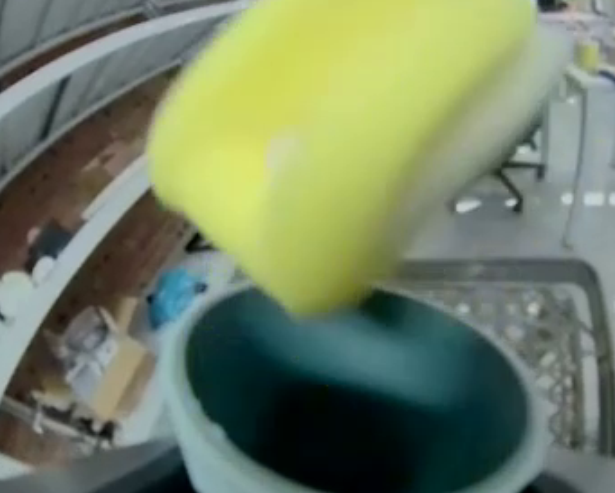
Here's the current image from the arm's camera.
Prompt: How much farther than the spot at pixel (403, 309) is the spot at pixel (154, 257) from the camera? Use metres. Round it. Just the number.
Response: 1.30

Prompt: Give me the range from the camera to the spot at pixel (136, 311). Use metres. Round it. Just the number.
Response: 1.09

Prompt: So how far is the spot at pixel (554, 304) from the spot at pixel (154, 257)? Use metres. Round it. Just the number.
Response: 1.61

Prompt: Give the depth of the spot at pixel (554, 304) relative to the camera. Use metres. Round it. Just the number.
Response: 0.33

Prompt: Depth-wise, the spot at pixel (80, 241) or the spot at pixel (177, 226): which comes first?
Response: spot at pixel (80, 241)

